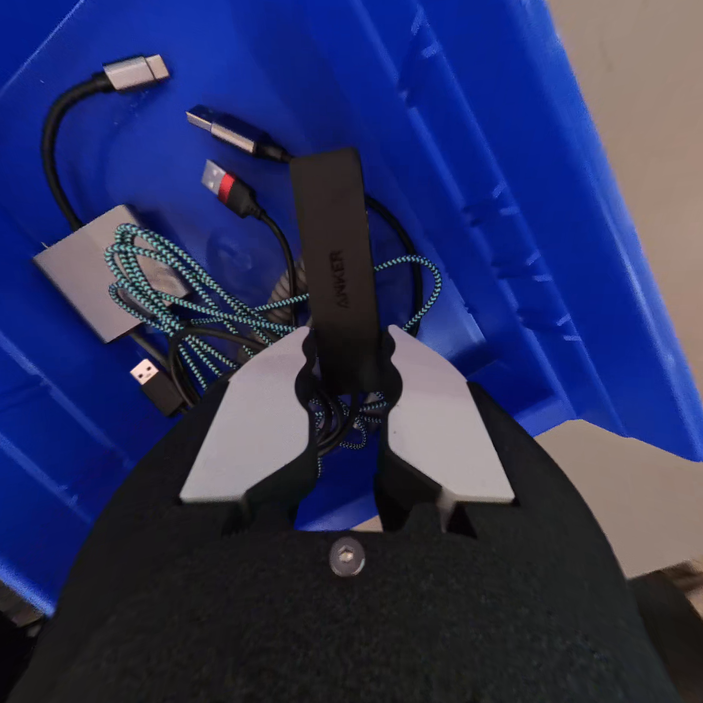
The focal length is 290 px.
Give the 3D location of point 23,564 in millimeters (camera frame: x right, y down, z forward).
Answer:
(-117, 77, 106)

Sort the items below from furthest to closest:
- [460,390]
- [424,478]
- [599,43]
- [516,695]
[599,43], [460,390], [424,478], [516,695]

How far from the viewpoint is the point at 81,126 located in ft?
0.50

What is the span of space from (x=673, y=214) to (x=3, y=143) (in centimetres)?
35.2

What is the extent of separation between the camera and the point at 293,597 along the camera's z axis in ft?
0.15

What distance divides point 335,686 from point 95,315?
188mm

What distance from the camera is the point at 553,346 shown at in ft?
0.38

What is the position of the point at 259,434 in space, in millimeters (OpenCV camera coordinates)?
(-24, 21, 76)

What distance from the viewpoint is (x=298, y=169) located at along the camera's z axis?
124 millimetres

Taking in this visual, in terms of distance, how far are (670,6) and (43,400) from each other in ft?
1.08

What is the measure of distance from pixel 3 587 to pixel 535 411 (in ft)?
1.75

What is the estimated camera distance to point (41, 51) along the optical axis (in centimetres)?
14.2

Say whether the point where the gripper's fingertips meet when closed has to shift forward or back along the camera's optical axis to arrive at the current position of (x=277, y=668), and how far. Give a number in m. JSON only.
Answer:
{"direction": "back", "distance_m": 0.105}

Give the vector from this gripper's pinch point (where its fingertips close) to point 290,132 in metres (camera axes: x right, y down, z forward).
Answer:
(-0.030, -0.101, 0.006)

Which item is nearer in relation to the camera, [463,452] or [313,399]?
[463,452]

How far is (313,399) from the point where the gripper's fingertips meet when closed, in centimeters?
3.9

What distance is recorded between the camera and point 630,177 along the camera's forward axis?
15.0cm

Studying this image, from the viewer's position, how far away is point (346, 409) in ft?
0.51

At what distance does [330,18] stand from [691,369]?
26.2cm

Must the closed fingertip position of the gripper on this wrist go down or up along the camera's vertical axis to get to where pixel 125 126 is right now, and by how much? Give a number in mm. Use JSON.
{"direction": "up", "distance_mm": 105}

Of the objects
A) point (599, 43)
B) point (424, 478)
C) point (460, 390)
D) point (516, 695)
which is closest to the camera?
point (516, 695)

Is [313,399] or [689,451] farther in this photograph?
[313,399]

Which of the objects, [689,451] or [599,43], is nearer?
[689,451]

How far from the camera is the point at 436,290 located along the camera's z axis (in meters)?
0.14

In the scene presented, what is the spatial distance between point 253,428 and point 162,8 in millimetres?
199

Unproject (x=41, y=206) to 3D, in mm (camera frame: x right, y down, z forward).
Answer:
(-169, -79, 161)

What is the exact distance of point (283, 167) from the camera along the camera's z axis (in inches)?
6.05
